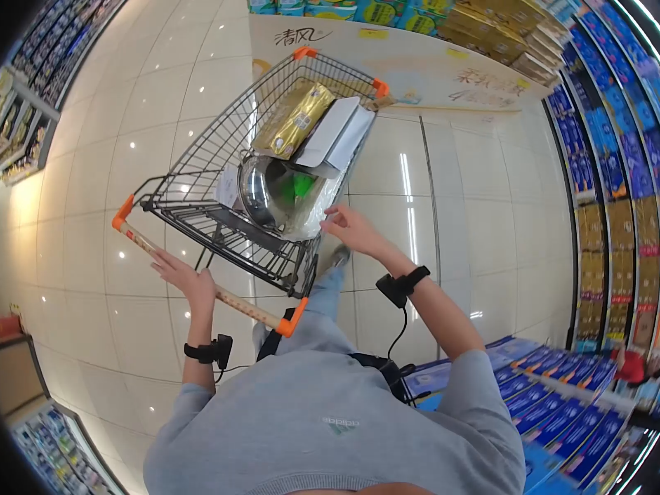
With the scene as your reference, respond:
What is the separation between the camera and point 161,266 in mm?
447

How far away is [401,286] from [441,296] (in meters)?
0.09

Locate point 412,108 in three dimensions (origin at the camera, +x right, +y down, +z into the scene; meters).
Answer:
(0.602, -1.041, 1.627)

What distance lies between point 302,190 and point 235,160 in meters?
0.30

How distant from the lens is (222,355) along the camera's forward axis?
447mm

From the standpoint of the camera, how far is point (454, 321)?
1.238 ft

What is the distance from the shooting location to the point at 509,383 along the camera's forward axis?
3.502ft

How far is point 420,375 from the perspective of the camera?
4.756ft

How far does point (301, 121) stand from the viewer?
781 millimetres

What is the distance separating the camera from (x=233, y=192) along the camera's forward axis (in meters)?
0.88

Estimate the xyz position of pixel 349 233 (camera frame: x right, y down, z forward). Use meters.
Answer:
(0.035, -0.026, 0.463)

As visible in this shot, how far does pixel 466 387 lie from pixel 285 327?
0.35 metres

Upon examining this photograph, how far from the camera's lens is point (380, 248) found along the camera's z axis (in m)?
0.44

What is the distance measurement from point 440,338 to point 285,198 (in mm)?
771

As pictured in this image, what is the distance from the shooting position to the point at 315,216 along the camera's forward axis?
76.3 cm

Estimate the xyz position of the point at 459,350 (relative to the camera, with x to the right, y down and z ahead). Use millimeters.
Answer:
(221, 181, 371)

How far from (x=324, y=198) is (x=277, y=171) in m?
0.29

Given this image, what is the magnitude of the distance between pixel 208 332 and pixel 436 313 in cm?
41.5
